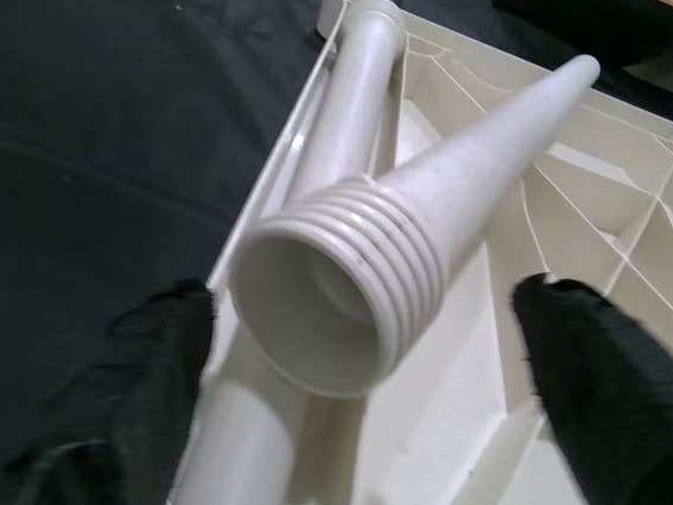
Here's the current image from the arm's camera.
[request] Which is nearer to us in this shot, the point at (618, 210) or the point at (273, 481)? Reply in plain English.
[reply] The point at (273, 481) is the nearer one.
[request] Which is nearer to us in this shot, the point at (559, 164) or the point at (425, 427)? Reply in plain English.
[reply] The point at (425, 427) is the nearer one.
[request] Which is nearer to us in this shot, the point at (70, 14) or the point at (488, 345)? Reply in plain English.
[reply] The point at (488, 345) is the nearer one.
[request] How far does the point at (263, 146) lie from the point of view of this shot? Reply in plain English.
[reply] Somewhere near 10.6 in.
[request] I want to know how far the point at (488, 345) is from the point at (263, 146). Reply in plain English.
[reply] Roughly 6.3 in in a straight line.
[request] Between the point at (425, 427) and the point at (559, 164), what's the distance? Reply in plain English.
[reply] The distance is about 7.6 in.
